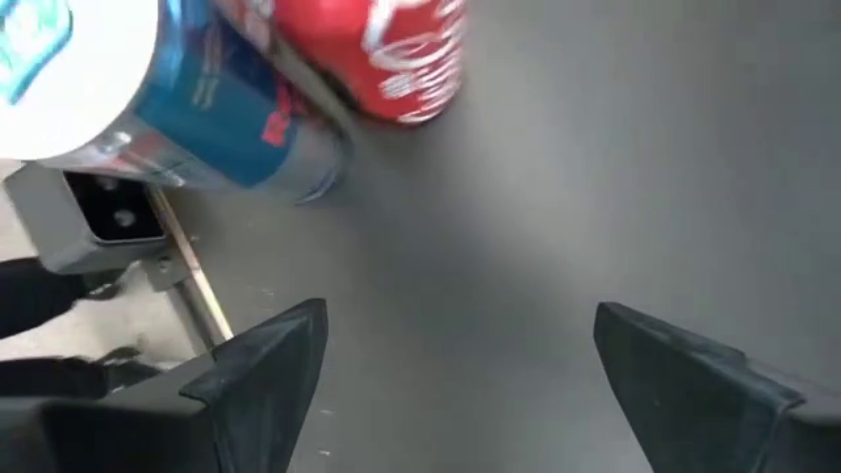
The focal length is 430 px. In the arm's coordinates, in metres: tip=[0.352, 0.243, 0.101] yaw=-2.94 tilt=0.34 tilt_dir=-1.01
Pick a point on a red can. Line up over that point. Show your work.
Red can: pixel (409, 54)
Where the gripper would land: (469, 269)
Gap right in the image ≈ -0.017 m
Gap up in the image ≈ 0.071 m
Image right, in the arm's axes = (cos(yaw), sin(yaw)) = (cos(-2.94), sin(-2.94)) = (-0.980, -0.200)
Image up, in the arm's axes = (-sin(yaw), cos(yaw)) = (0.200, -0.980)
Move = gap right * image right + gap up * image up = -0.017 * (-0.980, -0.200) + 0.071 * (0.200, -0.980) = (0.031, -0.066) m
Goal = tip + move = (0.352, 0.243) + (0.031, -0.066) = (0.383, 0.177) m
Distance to move = sqrt(0.031^2 + (-0.066)^2) = 0.073 m
Lined up to begin with (within 0.02 m)? 0.073 >= 0.02, so no
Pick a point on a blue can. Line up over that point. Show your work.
Blue can: pixel (172, 92)
Where the gripper would land: (469, 269)
Gap right in the image ≈ -0.060 m
Gap up in the image ≈ 0.049 m
Image right, in the arm's axes = (cos(yaw), sin(yaw)) = (cos(-2.94), sin(-2.94)) = (-0.980, -0.200)
Image up, in the arm's axes = (-sin(yaw), cos(yaw)) = (0.200, -0.980)
Move = gap right * image right + gap up * image up = -0.060 * (-0.980, -0.200) + 0.049 * (0.200, -0.980) = (0.069, -0.036) m
Goal = tip + move = (0.352, 0.243) + (0.069, -0.036) = (0.421, 0.207) m
Distance to move = sqrt(0.069^2 + (-0.036)^2) = 0.078 m
Lined up to begin with (within 0.02 m)? 0.078 >= 0.02, so no
